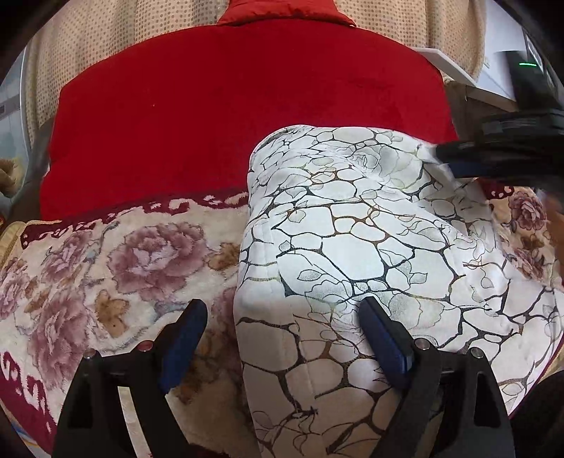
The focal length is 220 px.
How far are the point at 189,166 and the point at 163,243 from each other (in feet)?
0.693

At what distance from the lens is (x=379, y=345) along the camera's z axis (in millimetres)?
82

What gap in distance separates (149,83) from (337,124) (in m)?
0.480

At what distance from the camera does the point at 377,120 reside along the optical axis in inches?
16.56

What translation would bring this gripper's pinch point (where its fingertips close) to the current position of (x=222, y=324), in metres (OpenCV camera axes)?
(-0.050, 0.036, 0.041)

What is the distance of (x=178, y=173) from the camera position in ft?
1.270

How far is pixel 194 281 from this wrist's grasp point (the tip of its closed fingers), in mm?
118

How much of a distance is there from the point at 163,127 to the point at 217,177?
0.185 metres

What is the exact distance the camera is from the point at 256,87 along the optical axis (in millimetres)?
399

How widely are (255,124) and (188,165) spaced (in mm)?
162

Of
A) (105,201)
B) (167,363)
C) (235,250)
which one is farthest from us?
(105,201)

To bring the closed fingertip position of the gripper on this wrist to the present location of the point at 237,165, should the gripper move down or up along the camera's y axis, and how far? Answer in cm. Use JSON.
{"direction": "up", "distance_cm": 18.4}

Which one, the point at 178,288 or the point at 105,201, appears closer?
the point at 178,288

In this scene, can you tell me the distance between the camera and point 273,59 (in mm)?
389

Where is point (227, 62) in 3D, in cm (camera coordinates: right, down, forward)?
(-13.0, -43.4, 38.1)

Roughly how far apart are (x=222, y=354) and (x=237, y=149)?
375 millimetres

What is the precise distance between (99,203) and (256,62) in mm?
494

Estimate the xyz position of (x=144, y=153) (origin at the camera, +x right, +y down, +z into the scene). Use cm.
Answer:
(-29.7, -19.1, 37.4)

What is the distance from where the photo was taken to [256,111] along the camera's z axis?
404 millimetres

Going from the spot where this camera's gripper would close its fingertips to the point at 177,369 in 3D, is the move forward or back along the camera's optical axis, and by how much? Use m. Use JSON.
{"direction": "back", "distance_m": 0.061}

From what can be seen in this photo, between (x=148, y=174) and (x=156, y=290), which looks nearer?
(x=156, y=290)

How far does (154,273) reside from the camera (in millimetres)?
210

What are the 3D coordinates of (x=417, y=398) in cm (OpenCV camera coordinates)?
(4.1, 4.7, 4.2)

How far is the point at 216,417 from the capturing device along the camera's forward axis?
0.354 ft

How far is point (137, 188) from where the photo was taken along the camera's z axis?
14.73 inches

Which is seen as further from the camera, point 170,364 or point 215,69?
point 215,69

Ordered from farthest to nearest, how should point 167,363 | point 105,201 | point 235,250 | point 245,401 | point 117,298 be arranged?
point 105,201 > point 235,250 > point 117,298 > point 245,401 > point 167,363
